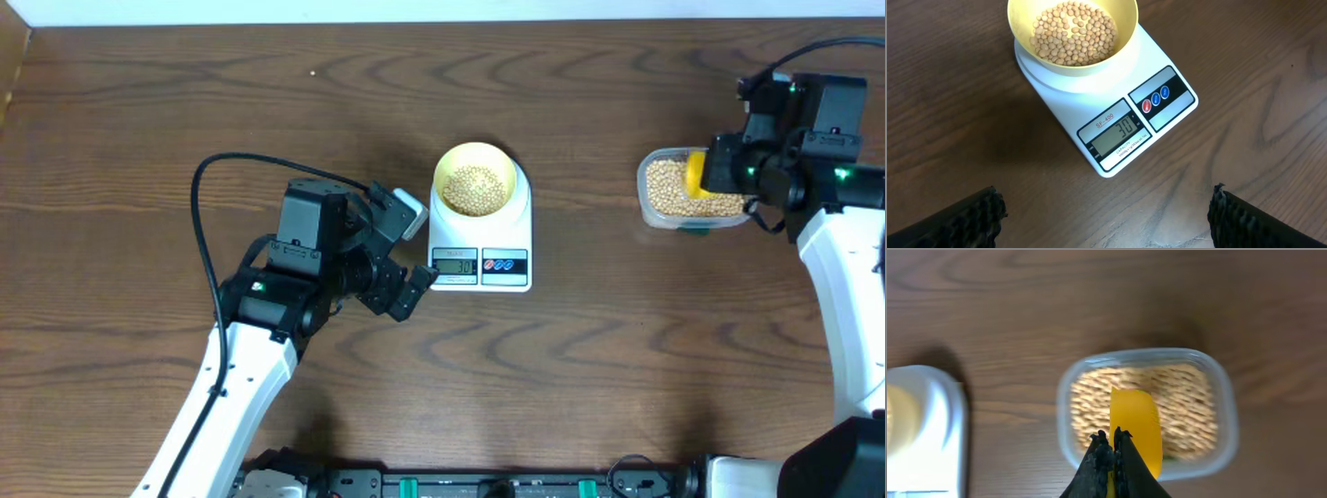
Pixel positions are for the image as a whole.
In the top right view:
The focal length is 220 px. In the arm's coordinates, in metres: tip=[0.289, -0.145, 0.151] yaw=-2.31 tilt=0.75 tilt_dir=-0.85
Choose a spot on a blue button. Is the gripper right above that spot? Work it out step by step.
Blue button: at (1155, 98)
Where the gripper would land: (1093, 195)
Offset right in the picture ≈ 0.069 m
Offset up in the picture ≈ 0.109 m
Picture right, in the arm's axes = (cos(yaw), sin(yaw)) = (cos(-2.31), sin(-2.31)) = (-0.674, -0.739)
Picture up, in the arm's axes = (-sin(yaw), cos(yaw)) = (0.739, -0.674)
Move = offset right × picture right + offset up × picture up = 0.069 × (-0.674, -0.739) + 0.109 × (0.739, -0.674) = (0.034, -0.124) m
Target = tip + move = (0.289, -0.145) + (0.034, -0.124) = (0.323, -0.269) m
Length of the move = √(0.034² + (-0.124)²) = 0.129 m
Lined up (within 0.02 m)? 0.129 ≥ 0.02, so no
